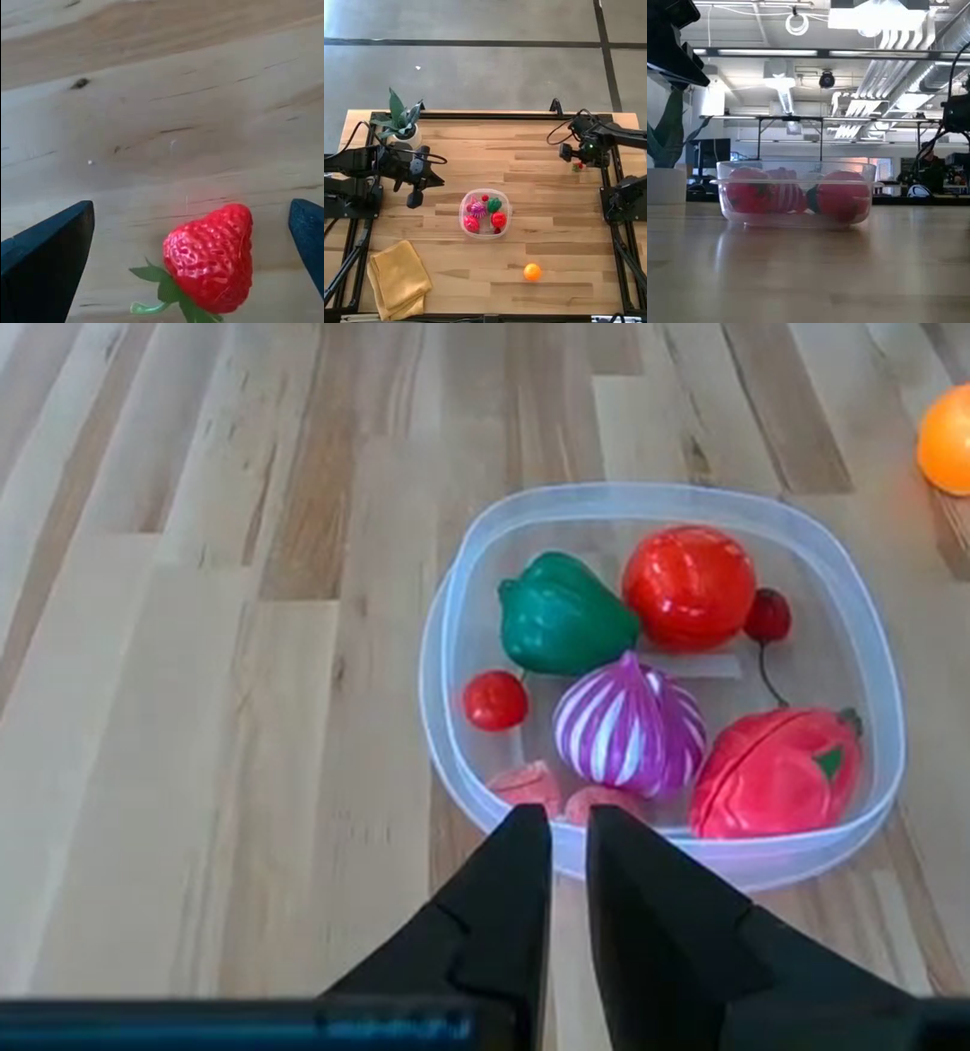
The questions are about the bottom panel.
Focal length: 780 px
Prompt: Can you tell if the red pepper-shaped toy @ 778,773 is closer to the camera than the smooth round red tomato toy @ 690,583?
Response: Yes.

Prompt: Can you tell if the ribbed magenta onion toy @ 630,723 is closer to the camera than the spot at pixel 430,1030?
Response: No.

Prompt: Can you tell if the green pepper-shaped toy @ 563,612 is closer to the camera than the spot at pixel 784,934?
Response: No.

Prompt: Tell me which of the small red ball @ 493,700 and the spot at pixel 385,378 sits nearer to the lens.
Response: The small red ball @ 493,700.

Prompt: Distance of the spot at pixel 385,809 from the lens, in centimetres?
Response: 30.7 cm.

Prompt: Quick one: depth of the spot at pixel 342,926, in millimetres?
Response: 282 mm.

